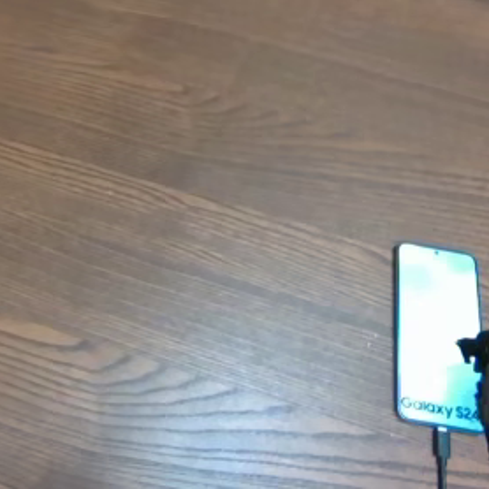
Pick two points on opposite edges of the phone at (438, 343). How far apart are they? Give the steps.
Physical size ≈ 15.7 cm
Edges: (437, 248), (439, 426)
Size in the image = √((439 - 437)² + (426 - 248)²) = 178 px
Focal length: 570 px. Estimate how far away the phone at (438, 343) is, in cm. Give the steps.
Depth = focal length × physical size / size in the image = 570 × 15.7 / 178 = 50.3 cm
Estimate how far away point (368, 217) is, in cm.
55.6
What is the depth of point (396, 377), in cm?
48.7
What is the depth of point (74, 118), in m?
0.586
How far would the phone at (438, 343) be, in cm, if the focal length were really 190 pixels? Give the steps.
Depth = focal length × physical size / size in the image = 190 × 15.7 / 178 = 16.8 cm
